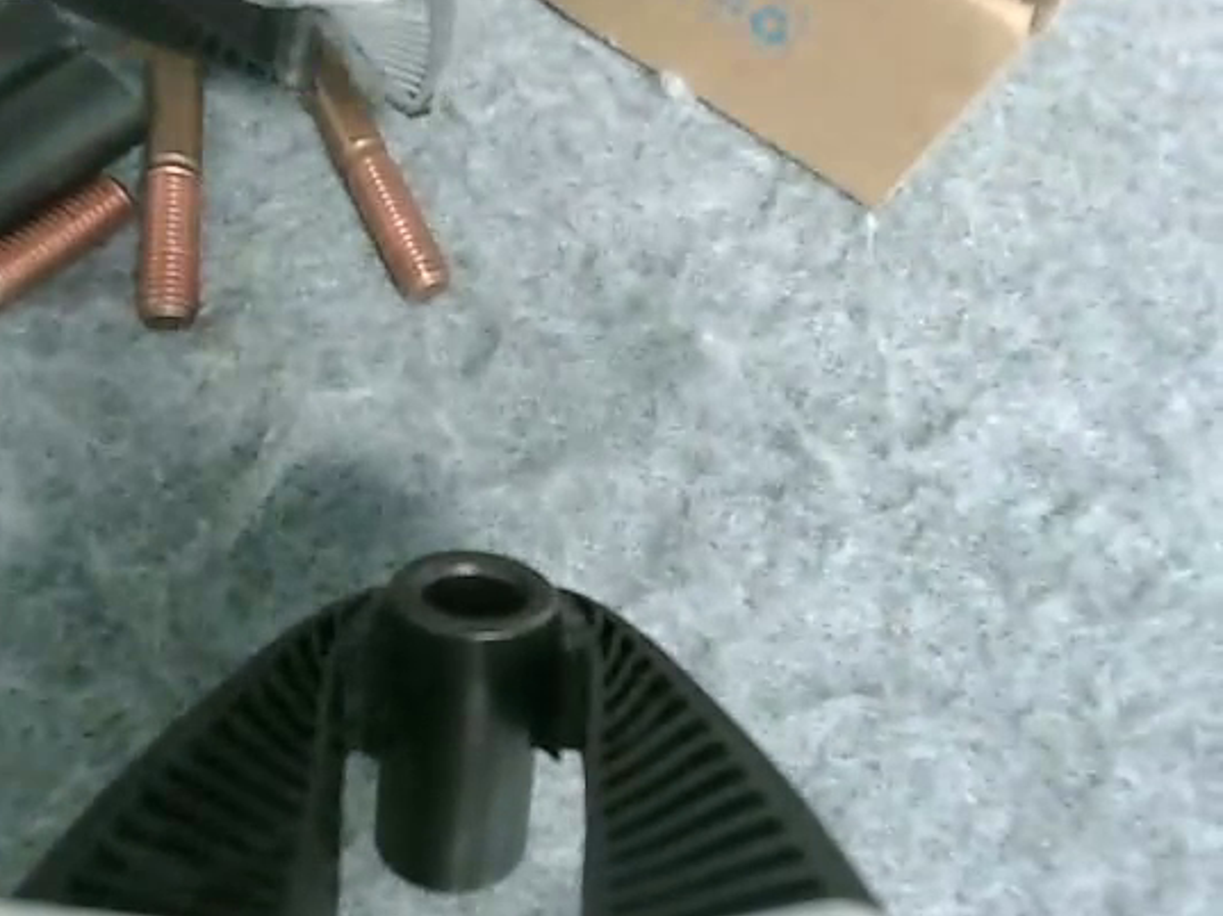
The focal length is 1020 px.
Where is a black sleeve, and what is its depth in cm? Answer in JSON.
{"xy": [454, 732], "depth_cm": 11.0}
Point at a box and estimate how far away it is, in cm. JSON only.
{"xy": [745, 14], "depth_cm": 19.1}
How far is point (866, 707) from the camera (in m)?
0.17
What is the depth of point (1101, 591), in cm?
18.4
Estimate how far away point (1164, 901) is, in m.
0.16
